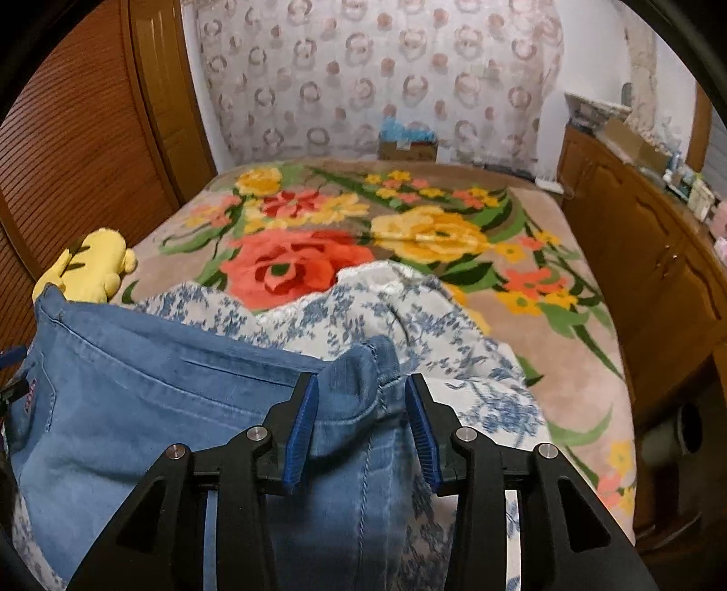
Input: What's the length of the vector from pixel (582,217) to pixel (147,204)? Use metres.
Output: 1.98m
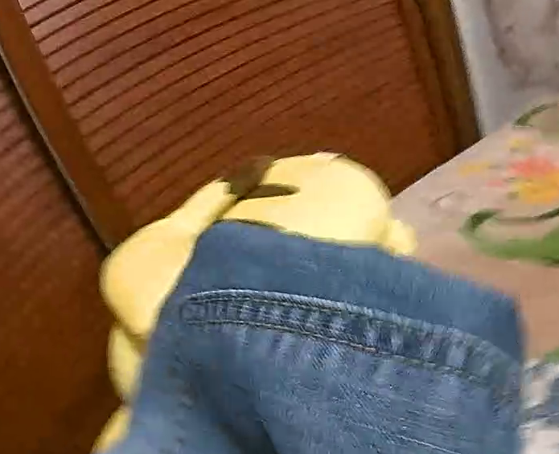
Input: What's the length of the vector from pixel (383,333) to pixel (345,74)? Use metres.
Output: 0.73m
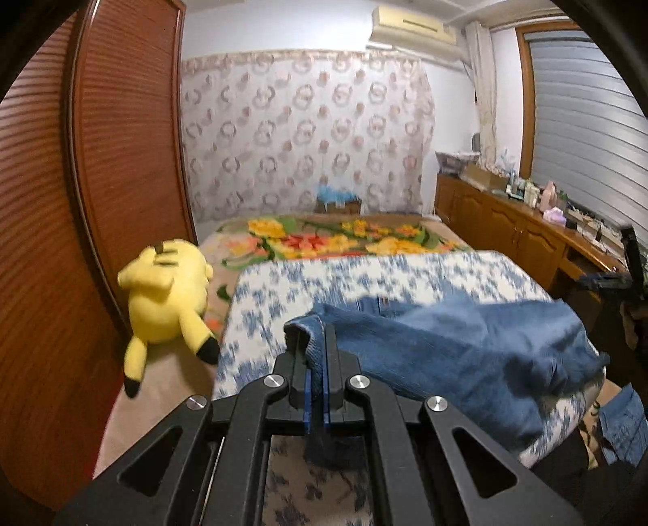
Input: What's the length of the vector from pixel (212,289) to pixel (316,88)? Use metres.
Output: 1.75m
